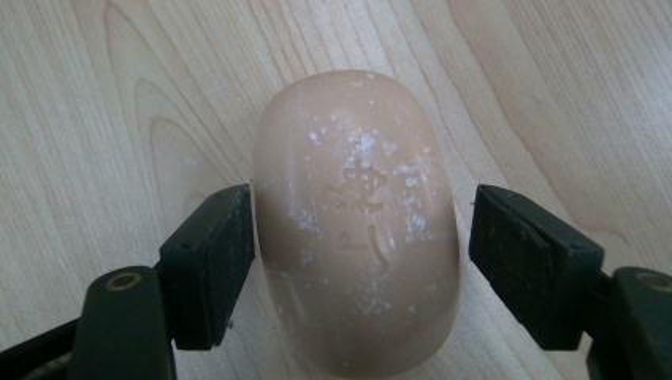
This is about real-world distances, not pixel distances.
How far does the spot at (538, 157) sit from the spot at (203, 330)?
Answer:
Straight line: 117 mm.
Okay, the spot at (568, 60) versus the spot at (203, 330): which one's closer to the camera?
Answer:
Closer: the spot at (203, 330)
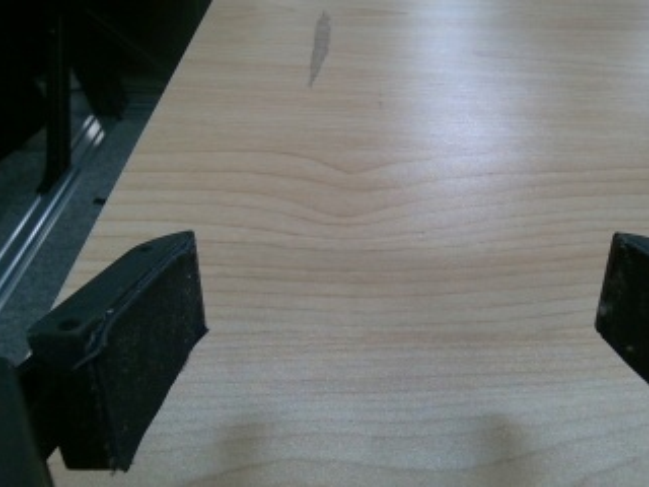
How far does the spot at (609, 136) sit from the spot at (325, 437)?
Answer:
Straight line: 207 mm.
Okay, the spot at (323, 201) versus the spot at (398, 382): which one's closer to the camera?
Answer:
Closer: the spot at (398, 382)
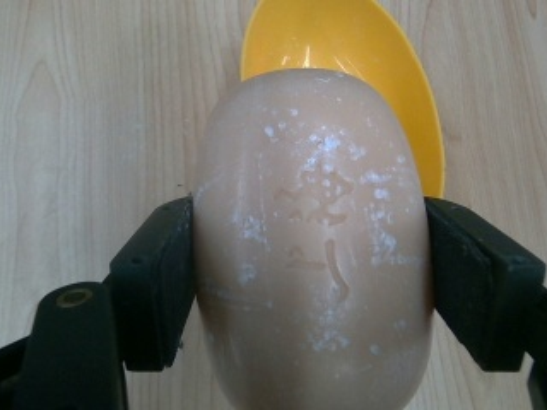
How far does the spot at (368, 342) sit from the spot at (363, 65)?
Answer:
Straight line: 157 mm.
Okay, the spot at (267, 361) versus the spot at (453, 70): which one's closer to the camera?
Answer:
Closer: the spot at (267, 361)
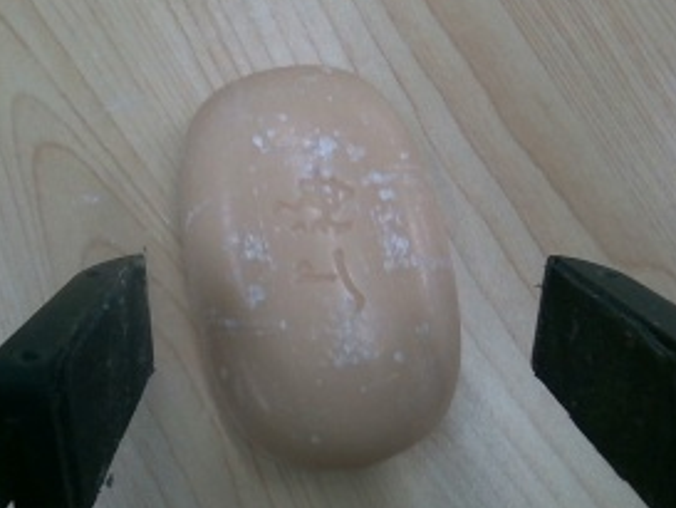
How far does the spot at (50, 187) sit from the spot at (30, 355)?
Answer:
Straight line: 84 mm.
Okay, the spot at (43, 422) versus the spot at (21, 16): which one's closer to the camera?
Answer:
Closer: the spot at (43, 422)
